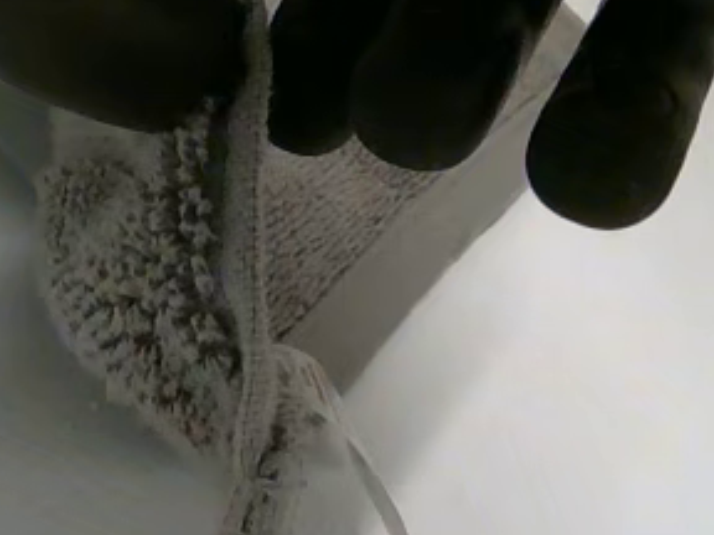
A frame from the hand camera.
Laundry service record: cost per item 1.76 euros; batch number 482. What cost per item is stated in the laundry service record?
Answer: The stated cost per item is 1.76 euros.
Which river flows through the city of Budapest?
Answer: The Danube
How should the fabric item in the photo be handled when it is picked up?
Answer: It should be gripped gently but securely, without pulling at its loops or seam.
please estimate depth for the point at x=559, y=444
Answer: 0.237 m
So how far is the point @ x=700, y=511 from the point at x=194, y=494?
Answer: 0.142 m
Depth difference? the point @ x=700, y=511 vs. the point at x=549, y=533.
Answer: 0.035 m
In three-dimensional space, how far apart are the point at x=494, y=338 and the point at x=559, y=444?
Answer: 0.031 m
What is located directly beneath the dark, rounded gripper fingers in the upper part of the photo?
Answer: A greyish textured fabric item lies beneath the dark gripper fingers.
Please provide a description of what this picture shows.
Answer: The picture shows dark, rounded gripper fingers over a greyish textured fabric item with a seam or band along it, set against a pale, smooth surface.
